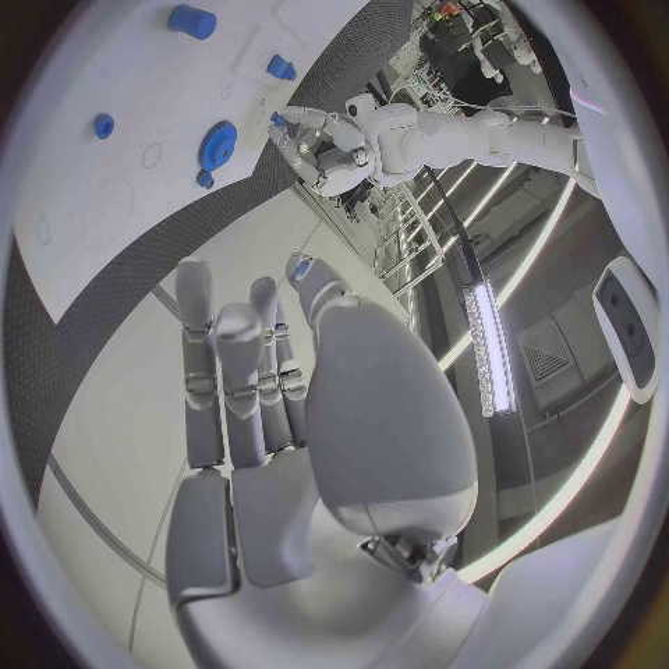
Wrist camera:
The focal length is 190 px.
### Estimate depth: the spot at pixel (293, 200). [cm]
approx. 112.4 cm

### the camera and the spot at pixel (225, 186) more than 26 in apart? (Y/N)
N

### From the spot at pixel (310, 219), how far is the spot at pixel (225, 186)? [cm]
approx. 100.5 cm

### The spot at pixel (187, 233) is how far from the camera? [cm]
approx. 25.5 cm

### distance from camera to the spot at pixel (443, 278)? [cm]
approx. 275.8 cm

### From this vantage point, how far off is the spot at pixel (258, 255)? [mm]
approx. 1010 mm

